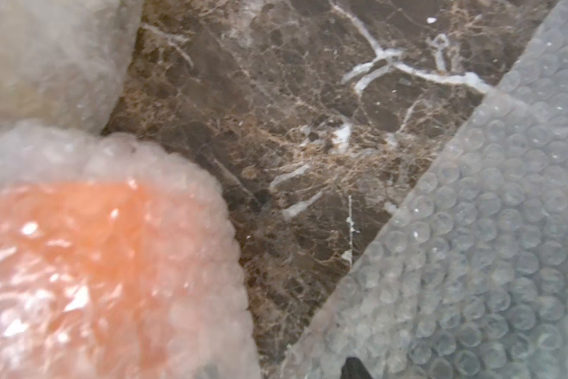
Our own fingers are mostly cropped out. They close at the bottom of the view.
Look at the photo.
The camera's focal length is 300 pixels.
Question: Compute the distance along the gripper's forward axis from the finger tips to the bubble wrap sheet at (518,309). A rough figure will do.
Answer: 0.03 meters

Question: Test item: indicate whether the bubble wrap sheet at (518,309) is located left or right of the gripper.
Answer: right

